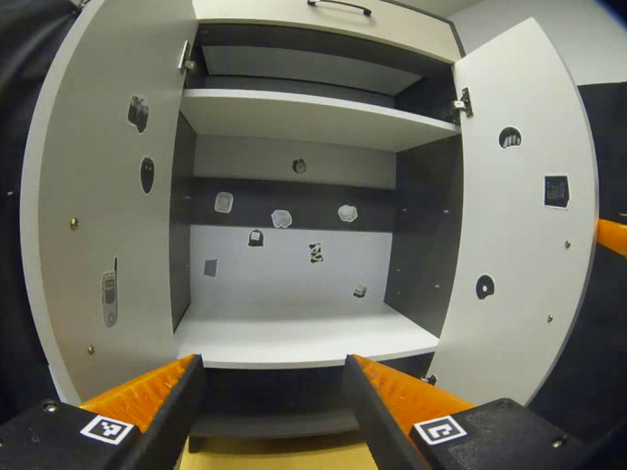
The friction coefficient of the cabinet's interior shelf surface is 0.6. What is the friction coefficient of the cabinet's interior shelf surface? The friction coefficient of the cabinet's interior shelf surface is 0.6.
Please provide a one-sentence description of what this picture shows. The picture shows a white and dark grey cabinet with its two doors swung wide and small grey, black and white stickers on its doors and back panel, viewed from behind orange and black gripper fingers.
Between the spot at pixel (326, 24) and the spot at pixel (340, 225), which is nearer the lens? The spot at pixel (326, 24)
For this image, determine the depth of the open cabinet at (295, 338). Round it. 47 centimeters
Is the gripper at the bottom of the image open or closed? It is open.
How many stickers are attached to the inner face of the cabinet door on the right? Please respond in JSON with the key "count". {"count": 3}
